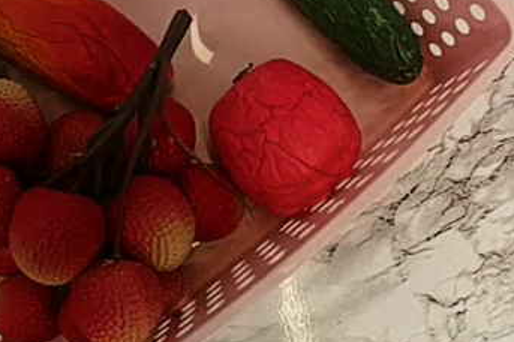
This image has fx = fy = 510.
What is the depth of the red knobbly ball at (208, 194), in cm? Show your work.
Real span ≈ 3.5 cm
Edges: (198, 165), (224, 237)
Apparent span = √((224 - 198)² + (237 - 165)²) = 77 px
Distance from the camera = focal length · real span / apparent span = 510 · 3.5 / 77 = 23.2 cm
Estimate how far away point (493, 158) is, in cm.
25.3
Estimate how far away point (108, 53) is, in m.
0.23
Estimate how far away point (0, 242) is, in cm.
19.9
